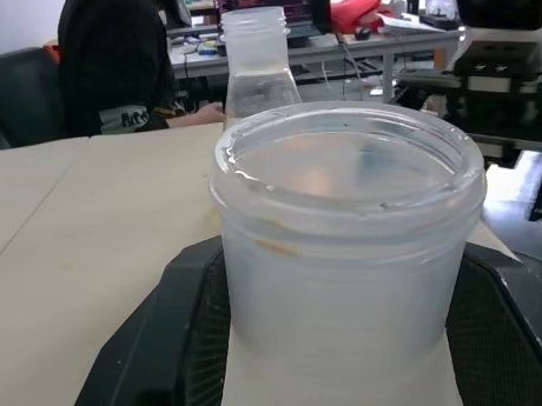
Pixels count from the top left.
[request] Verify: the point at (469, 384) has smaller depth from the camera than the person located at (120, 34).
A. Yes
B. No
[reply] A
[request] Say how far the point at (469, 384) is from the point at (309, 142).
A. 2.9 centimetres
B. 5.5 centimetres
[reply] B
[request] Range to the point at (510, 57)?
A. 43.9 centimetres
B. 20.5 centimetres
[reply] B
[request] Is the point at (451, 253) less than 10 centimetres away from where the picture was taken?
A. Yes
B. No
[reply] A
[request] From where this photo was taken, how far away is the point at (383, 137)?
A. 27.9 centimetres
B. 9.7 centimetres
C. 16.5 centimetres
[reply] B
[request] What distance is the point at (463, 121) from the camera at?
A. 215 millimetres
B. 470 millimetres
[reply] A
